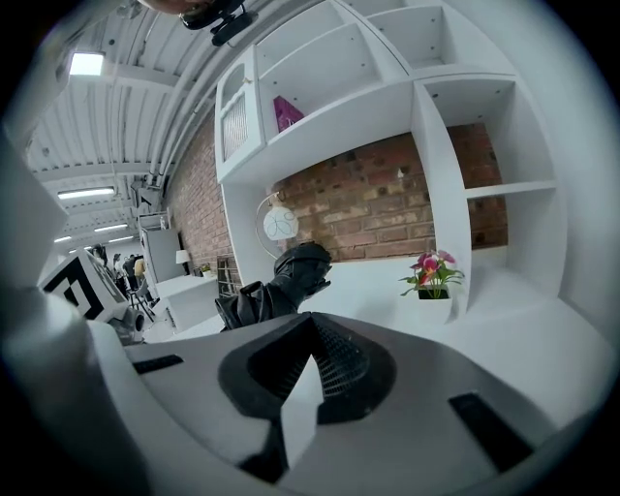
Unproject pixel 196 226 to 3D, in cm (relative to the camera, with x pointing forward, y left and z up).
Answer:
(154.5, 144.9, 20.2)

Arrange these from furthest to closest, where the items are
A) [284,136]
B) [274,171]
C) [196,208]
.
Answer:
[196,208] > [274,171] > [284,136]

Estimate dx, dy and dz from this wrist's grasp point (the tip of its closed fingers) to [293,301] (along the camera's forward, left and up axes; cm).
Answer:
(8.6, 2.0, -2.8)

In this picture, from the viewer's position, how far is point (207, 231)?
1363 millimetres

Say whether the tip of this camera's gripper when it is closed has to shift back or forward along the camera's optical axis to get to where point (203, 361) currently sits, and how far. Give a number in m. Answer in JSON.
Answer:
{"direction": "back", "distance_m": 0.065}

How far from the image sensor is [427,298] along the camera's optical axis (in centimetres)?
23.7

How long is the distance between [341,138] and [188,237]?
241.6 cm

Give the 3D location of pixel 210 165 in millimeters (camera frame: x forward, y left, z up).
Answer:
(1162, 989, 751)

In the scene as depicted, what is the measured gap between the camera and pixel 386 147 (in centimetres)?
48.7

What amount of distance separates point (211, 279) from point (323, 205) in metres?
1.253

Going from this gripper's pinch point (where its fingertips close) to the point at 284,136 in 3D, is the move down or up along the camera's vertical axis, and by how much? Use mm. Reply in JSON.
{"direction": "up", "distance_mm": 349}

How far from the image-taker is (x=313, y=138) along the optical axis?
1.274 feet

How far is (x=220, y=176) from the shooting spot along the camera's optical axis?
1.689 ft

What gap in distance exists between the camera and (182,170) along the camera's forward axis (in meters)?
1.668

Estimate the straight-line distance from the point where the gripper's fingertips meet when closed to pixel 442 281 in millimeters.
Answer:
292

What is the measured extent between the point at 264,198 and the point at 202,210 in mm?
1140

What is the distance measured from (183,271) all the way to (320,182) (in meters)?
2.566

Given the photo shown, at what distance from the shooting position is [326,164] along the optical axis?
622 mm

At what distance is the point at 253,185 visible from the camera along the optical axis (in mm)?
674

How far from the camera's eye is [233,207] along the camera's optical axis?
577 millimetres

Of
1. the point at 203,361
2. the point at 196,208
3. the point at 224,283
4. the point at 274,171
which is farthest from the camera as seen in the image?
the point at 196,208

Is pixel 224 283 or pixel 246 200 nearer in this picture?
pixel 246 200

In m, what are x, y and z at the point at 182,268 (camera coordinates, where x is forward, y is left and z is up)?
(1.904, 2.104, -0.428)

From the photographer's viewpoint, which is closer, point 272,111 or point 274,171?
point 272,111

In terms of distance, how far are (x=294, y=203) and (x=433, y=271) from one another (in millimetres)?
667

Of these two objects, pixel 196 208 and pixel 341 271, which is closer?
pixel 341 271

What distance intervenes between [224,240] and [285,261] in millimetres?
1226
